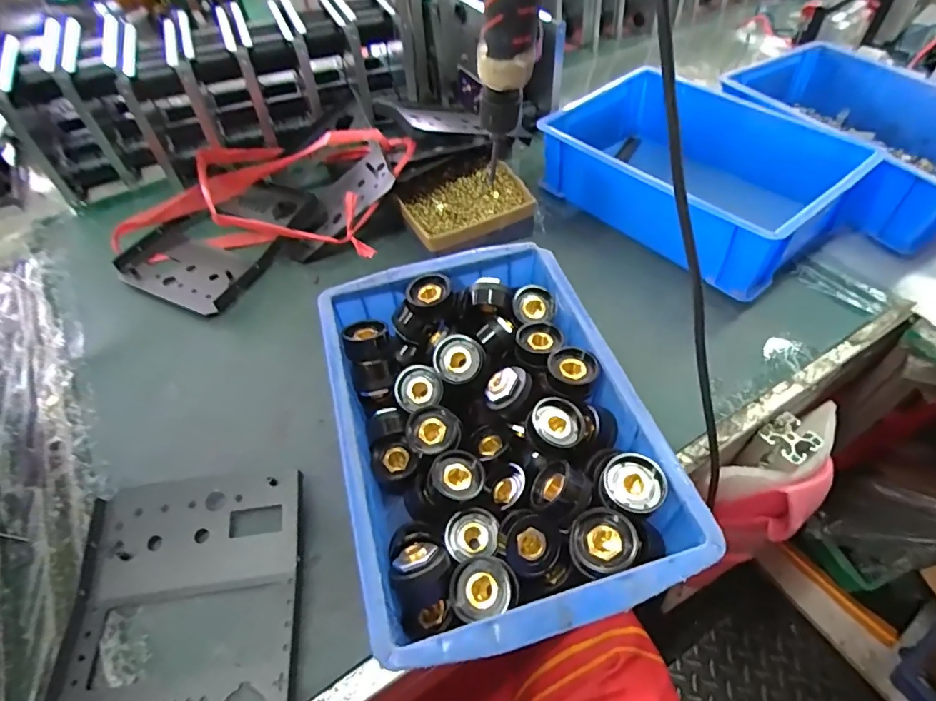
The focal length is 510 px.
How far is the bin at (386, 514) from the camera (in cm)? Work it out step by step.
Endpoints: (463, 251), (549, 639)
Physical size: about 30.3 cm
Apparent size = sqrt((549 - 463)^2 + (639 - 251)^2) = 397 px
Depth = focal length * physical size / apparent size = 510 * 30.3 / 397 = 38.9 cm
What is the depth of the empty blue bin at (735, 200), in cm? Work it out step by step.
Endpoints: (578, 100), (818, 237)
Physical size: about 31.3 cm
Apparent size = sqrt((818 - 578)^2 + (237 - 100)^2) = 276 px
Depth = focal length * physical size / apparent size = 510 * 31.3 / 276 = 57.8 cm
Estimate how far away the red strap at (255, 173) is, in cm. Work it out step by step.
Endpoints: (110, 244), (375, 250)
Physical size: about 30.4 cm
Apparent size = sqrt((375 - 110)^2 + (250 - 244)^2) = 265 px
Depth = focal length * physical size / apparent size = 510 * 30.4 / 265 = 58.5 cm
